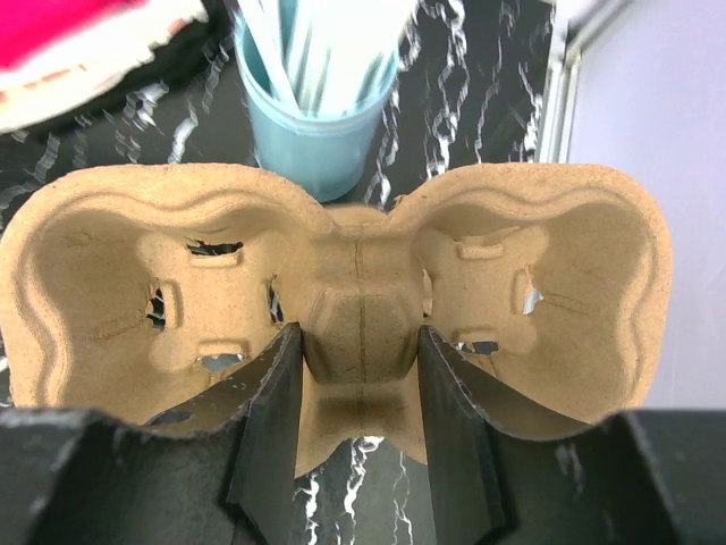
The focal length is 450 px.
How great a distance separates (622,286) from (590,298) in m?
0.01

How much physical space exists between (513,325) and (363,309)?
8.5 cm

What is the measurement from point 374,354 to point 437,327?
0.05 meters

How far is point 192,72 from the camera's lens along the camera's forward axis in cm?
43.0

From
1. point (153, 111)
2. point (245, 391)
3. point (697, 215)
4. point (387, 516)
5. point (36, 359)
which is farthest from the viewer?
point (153, 111)

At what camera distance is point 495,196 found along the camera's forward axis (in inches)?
5.29

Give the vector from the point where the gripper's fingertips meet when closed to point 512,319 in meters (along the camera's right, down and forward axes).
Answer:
(0.063, -0.001, 0.040)

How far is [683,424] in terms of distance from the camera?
0.03 m

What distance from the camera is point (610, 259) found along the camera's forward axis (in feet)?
0.51

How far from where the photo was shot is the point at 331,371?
140 mm

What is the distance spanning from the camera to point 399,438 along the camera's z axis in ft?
0.48

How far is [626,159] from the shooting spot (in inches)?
16.21

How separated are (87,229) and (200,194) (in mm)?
41

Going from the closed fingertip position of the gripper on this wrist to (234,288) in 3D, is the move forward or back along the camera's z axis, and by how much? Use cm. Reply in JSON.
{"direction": "forward", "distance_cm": 2.0}

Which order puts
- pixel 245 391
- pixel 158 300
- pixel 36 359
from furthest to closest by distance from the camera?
pixel 158 300, pixel 36 359, pixel 245 391

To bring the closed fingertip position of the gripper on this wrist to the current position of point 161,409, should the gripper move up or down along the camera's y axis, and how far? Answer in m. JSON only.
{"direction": "down", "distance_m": 0.028}

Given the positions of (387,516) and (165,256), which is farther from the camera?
(387,516)

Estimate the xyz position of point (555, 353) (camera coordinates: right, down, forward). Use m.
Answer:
(0.076, 0.031, 0.180)

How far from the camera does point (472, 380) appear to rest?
95mm

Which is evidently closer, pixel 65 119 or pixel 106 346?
pixel 106 346

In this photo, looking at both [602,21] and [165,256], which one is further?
[602,21]

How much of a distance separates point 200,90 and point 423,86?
0.742 ft

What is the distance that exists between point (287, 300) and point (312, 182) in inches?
9.48

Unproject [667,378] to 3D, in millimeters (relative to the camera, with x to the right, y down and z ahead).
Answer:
(211, 71, 308)

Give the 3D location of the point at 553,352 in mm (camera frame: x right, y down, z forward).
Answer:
(76, 31, 181)

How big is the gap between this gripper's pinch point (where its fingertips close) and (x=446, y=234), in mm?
50

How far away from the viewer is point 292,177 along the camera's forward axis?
0.38 m
